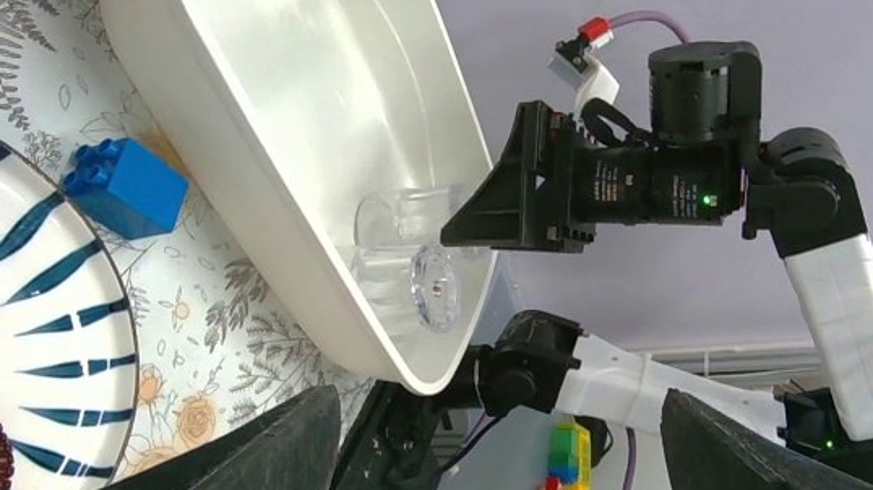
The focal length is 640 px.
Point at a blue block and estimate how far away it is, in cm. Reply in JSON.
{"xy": [124, 189], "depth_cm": 29.9}
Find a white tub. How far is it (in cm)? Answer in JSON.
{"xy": [286, 52], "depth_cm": 46.3}
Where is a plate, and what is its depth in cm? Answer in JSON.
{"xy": [70, 359], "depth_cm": 29.1}
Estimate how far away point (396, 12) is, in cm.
53.4
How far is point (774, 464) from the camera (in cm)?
9.6
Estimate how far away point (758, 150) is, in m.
0.413
